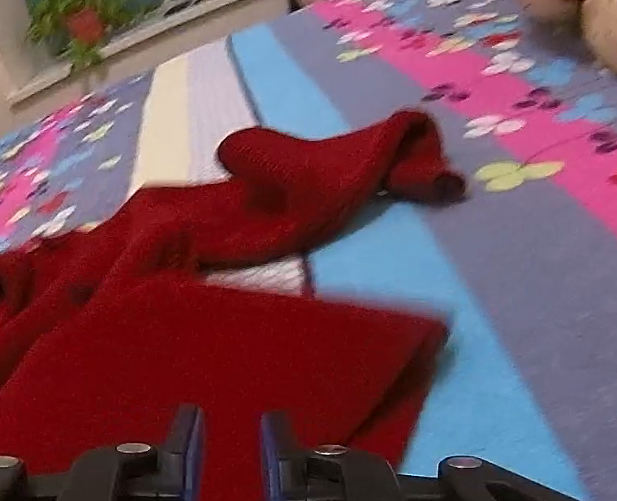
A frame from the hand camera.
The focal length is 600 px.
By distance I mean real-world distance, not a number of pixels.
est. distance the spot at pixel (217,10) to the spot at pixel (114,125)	994 millimeters
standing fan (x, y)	Not visible
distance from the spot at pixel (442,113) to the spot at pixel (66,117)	1032 millimeters
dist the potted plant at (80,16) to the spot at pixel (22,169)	1122 millimeters
